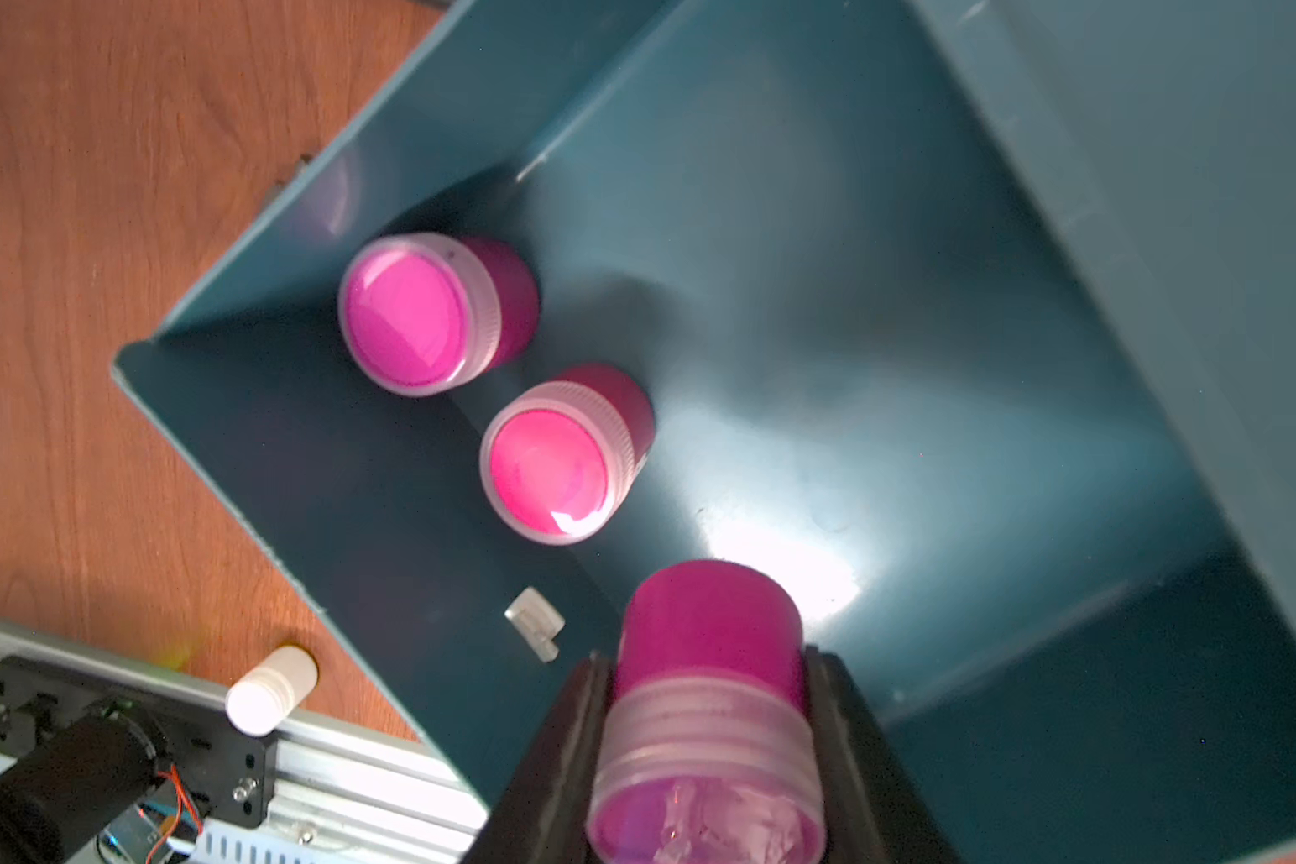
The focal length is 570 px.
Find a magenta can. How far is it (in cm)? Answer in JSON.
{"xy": [704, 798], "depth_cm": 6.8}
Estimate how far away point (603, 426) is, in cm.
17.6
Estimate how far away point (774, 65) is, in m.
0.173
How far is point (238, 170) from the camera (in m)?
0.301
